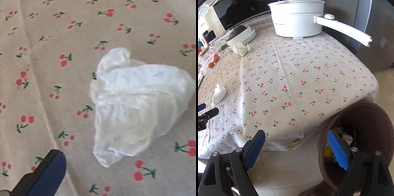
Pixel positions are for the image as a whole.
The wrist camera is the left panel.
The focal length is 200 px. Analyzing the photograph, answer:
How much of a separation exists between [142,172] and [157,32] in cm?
12.3

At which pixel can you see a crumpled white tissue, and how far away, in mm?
(140, 105), 120 mm

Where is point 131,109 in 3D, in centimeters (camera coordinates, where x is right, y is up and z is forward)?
(2.0, -0.7, 12.4)

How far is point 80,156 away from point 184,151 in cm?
7.3

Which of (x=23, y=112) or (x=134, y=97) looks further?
(x=23, y=112)

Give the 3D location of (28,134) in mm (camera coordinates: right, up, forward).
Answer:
(-57, -29, 156)

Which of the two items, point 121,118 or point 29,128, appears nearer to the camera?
point 121,118

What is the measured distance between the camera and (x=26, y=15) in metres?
0.220

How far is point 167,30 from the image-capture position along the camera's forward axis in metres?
0.174

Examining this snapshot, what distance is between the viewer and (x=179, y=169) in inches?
4.85

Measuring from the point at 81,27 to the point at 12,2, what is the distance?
131mm

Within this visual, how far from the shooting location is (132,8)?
0.194 m

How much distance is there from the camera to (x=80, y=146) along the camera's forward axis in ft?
0.474

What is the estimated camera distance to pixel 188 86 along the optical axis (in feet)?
0.377

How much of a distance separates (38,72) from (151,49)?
10.3 centimetres

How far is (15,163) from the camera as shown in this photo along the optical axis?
14.8cm

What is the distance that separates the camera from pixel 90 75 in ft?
0.550
